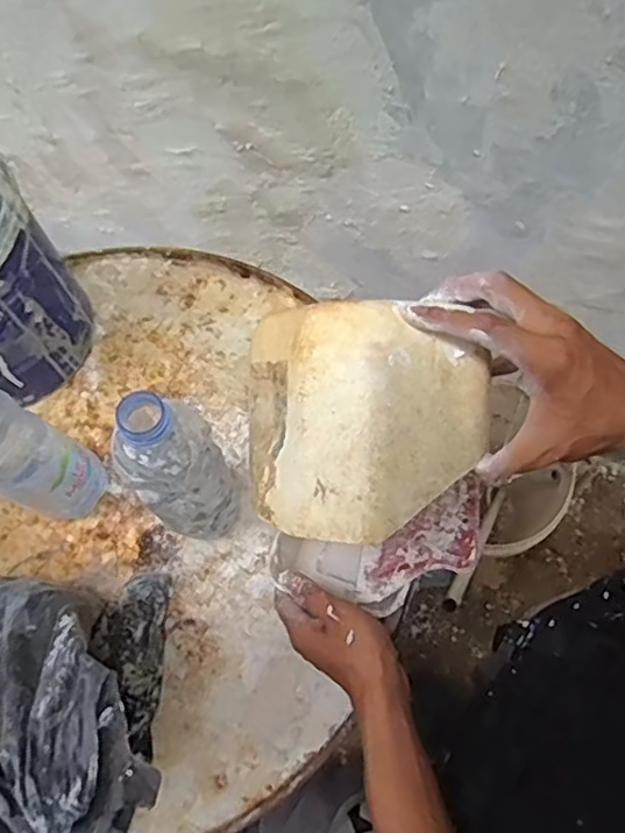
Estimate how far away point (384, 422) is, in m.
0.38
